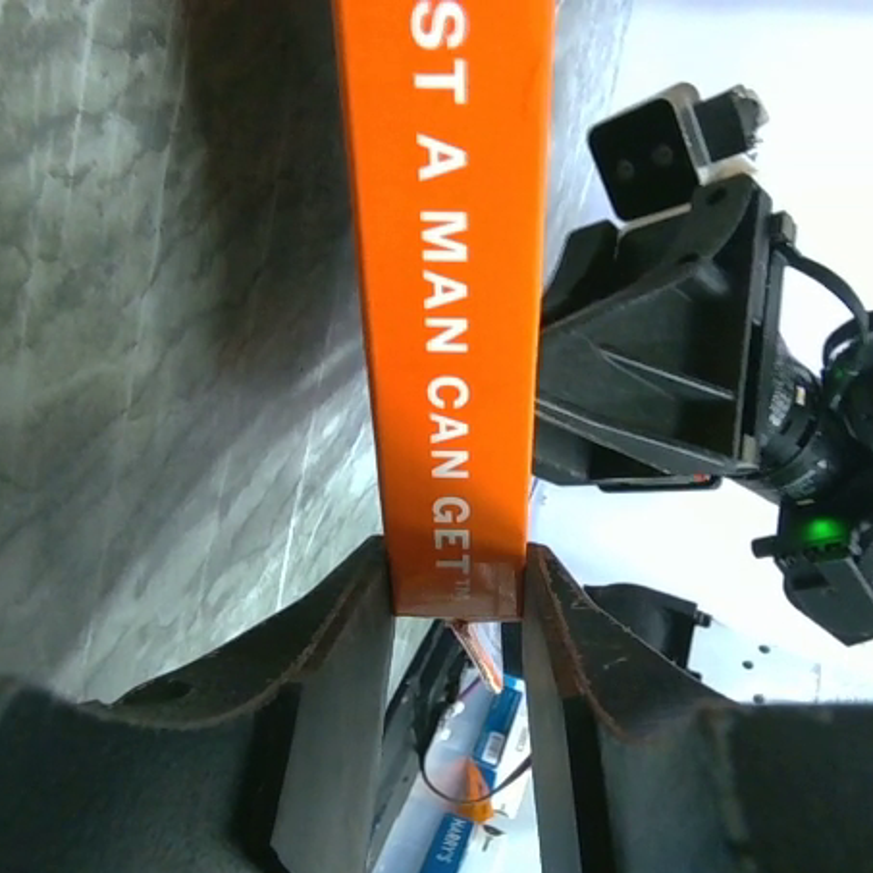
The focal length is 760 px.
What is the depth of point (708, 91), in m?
0.57
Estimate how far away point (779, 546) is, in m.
0.34
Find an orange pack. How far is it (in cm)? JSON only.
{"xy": [444, 76], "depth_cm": 8.3}
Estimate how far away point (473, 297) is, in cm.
10.1
